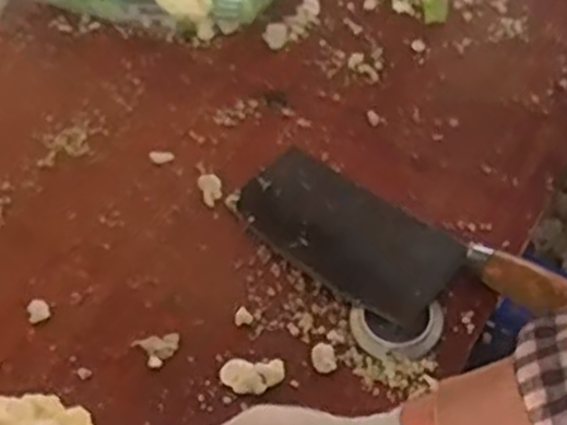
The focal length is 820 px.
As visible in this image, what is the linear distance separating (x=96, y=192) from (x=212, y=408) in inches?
7.91

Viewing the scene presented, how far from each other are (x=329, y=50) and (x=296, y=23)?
0.140 feet

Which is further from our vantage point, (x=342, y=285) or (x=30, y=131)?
(x=30, y=131)

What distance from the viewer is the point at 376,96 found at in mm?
698

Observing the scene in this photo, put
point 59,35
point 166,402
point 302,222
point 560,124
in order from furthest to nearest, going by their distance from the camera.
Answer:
point 59,35 → point 560,124 → point 302,222 → point 166,402

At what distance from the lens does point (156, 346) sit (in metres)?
0.567

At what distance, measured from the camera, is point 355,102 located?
697 mm

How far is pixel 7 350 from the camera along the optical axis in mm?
572

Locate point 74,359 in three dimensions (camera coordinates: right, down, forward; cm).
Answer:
(-13.5, 9.8, 56.6)

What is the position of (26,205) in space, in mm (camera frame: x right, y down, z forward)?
(-186, -4, 644)

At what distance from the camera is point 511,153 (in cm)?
65.6

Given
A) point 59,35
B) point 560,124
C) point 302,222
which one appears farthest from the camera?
point 59,35

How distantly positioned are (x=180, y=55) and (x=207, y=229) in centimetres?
18.2

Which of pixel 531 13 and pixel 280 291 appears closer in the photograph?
pixel 280 291

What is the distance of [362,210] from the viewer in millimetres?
623

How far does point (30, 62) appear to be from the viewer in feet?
2.409

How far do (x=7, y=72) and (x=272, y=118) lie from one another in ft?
0.729

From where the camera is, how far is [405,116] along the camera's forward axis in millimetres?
688

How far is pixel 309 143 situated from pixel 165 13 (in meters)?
0.185

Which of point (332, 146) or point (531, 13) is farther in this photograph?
point (531, 13)

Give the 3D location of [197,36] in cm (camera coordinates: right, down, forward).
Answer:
(-7.3, -15.3, 74.8)

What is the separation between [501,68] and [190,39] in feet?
0.905

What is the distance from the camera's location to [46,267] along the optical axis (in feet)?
2.006
